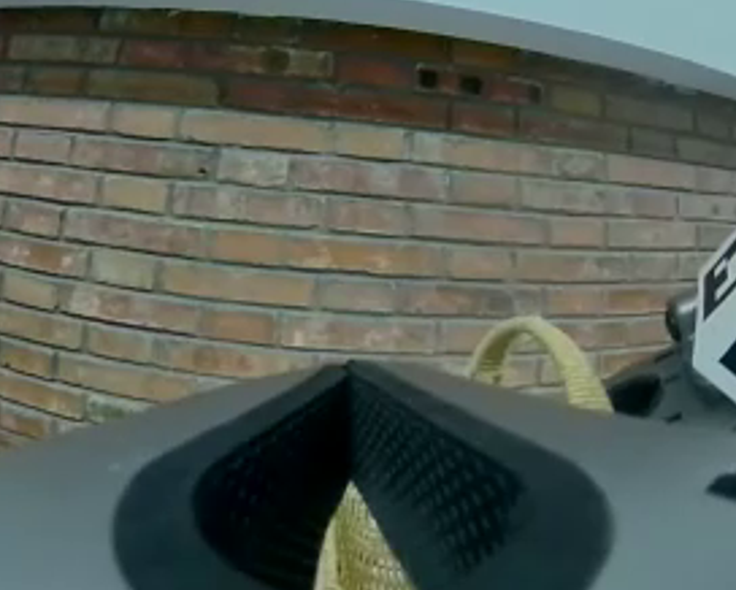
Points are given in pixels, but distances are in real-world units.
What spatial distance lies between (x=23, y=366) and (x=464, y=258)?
74.3 centimetres

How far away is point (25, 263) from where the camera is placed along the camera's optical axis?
1.801ft

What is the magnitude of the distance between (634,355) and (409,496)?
793 mm

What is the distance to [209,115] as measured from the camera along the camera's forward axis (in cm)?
54.7

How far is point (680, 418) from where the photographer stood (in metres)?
0.172

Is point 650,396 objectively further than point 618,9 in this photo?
No

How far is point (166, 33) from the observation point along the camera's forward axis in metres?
0.510

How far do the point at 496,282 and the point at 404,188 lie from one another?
213 millimetres

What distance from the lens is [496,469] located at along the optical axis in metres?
0.072

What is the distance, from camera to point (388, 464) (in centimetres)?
10.6

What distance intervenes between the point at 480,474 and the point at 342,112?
0.588 metres

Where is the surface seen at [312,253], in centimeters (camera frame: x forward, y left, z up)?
(60.7, 8.2, 6.0)

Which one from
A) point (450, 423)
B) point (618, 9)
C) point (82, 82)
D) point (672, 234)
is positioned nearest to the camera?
point (450, 423)

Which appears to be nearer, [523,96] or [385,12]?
[385,12]

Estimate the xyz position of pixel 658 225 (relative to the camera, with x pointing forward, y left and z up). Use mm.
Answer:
(689, -550, 98)

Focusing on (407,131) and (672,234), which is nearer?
(407,131)

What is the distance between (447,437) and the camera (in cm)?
8.4

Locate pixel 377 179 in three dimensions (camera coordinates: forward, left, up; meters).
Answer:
(0.600, -0.015, 0.171)

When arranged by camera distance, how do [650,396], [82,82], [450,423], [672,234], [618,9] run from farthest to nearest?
[672,234] → [82,82] → [618,9] → [650,396] → [450,423]

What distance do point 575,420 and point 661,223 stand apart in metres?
0.806

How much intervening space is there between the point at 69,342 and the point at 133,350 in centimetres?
11.4

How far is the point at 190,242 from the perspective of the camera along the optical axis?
579mm

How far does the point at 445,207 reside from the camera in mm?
622
